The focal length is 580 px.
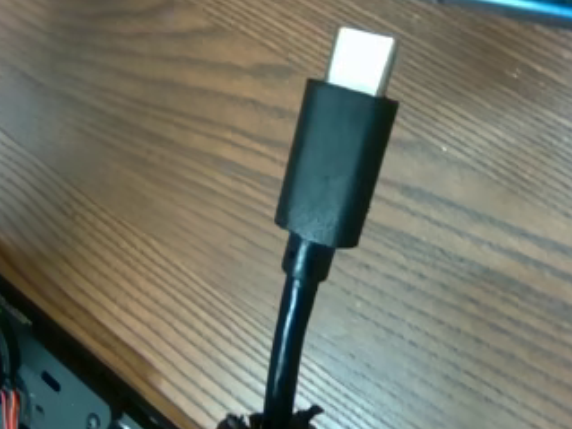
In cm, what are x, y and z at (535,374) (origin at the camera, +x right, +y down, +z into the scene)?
(10.9, 7.0, 25.1)

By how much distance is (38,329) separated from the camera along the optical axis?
0.343 m

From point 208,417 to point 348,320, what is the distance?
0.339 feet

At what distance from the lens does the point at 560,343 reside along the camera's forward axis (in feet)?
0.807

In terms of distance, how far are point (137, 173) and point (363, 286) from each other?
14.3 cm

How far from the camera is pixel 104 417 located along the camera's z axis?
314 millimetres

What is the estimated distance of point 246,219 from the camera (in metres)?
0.303

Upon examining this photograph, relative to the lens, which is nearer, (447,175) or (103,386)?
(447,175)

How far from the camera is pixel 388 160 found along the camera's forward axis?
0.271m

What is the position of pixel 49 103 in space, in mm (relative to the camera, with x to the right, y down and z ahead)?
(-143, -67, 352)

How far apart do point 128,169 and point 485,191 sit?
19.3cm

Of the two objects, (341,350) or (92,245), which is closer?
(341,350)

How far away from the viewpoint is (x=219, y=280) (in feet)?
1.024

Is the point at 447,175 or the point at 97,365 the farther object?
the point at 97,365

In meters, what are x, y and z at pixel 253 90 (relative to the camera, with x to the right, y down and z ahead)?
(-0.016, -0.062, 0.296)

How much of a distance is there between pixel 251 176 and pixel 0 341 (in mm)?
176

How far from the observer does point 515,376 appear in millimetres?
254

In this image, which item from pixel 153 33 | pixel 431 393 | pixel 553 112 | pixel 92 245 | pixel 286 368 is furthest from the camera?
pixel 92 245

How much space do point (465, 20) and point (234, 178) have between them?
0.435 ft

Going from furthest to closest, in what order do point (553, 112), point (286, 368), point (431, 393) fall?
point (431, 393)
point (553, 112)
point (286, 368)

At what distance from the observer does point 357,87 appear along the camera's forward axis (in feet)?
0.270

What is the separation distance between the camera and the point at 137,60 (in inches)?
12.74

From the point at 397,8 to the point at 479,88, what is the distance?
0.172ft
